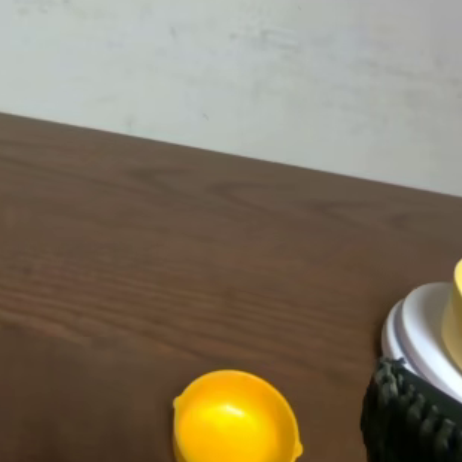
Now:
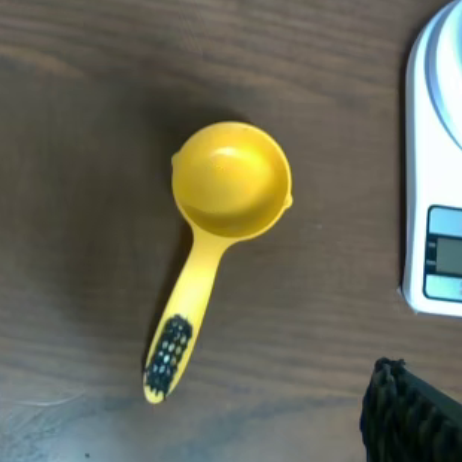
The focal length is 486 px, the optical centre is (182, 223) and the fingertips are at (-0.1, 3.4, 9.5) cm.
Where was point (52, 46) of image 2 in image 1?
[60, 317]
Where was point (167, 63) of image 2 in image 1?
[164, 335]
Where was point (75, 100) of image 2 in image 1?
[77, 360]
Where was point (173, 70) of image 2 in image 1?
[170, 341]
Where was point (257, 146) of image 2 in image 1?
[258, 396]
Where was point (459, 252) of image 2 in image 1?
out of view
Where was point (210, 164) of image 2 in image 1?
[212, 423]
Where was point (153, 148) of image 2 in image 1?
[150, 404]
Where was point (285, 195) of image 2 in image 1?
[293, 444]
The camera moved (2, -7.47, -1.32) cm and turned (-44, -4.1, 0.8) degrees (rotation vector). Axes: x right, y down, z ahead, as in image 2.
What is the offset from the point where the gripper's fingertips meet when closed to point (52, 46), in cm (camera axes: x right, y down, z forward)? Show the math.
In image 1: (60, 317)
Lens distortion: small
With the camera's turn undone = (60, 317) rotated by (44, 4.1, -0.8) degrees = (79, -90)
Shift in y = -90 - 46 = -136 px
Pixels from centre = -90 - 223 = -313 px
Depth = (focal length * move down - pixels from centre * move ahead) / shift = (486 * (-7.47) - (-313) * (-1.32)) / (-136) = (-3630.42 - 413.16) / (-136) = -4043.58 / (-136) = 29.7 cm
Right of the camera = (x - centre x) * depth / focal length = (52 - 182) * 29.7 / 486 = -7.9 cm
Down from the camera = (y - centre y) * depth / focal length = (46 - 223) * 29.7 / 486 = -10.8 cm
Offset = (right, down, depth) - fingertips = (-7.9, -10.8, 29.7) - (-0.1, 3.4, 9.5) = (-7.8, -14.2, 20.2) cm
Is that point where the fingertips would close? no
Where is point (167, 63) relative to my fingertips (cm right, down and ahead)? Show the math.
In image 1: (164, 335)
Lens distortion: small
With the camera's turn undone = (164, 335) rotated by (44, 4.1, -0.8) degrees = (199, -69)
Shift in y = -69 - 63 = -132 px
Pixels from centre = -69 - 223 = -292 px
Depth = (focal length * move down - pixels from centre * move ahead) / shift = (486 * (-7.47) - (-292) * (-1.32)) / (-132) = (-3630.42 - 385.44) / (-132) = -4015.86 / (-132) = 30.4 cm
Right of the camera = (x - centre x) * depth / focal length = (167 - 182) * 30.4 / 486 = -0.9 cm
Down from the camera = (y - centre y) * depth / focal length = (63 - 223) * 30.4 / 486 = -10.0 cm
Offset = (right, down, depth) - fingertips = (-0.9, -10.0, 30.4) - (-0.1, 3.4, 9.5) = (-0.8, -13.4, 20.9) cm
Is that point where the fingertips would close? no
